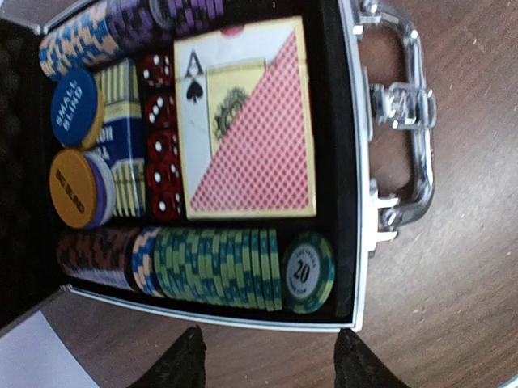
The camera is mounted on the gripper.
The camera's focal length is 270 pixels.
### Work out whether, in its camera frame, the gripper shifts up or down to point straight at the metal handle. Answer in a sentence.
In image space, the end effector points at the metal handle after moving up.

### To line the tool tip up with the orange button near 70,179, do you move up or down in the image? Answer in a sentence.
For the jaws to point directly at the orange button near 70,179, the camera frame direction is up.

### the depth at the metal handle? No need to be exact. Answer in a sentence.
From where the picture was taken, the metal handle is about 10cm away.

### fingertips to the orange button near 70,179, forward component along the approach axis only? No need to be exact. Answer in a sentence.
In the gripper's forward direction, the gap from the tips to the orange button near 70,179 measures 6cm.

### What's the lateral misalignment of the metal handle relative to the jaws? No need to be exact. Answer in a sentence.
Relative to the jaws, the side-to-side position of the metal handle is 6cm right.

### left or right of the gripper, the orange button near 70,179? Answer in a sentence.
Measured against the claw, the orange button near 70,179 lies left.

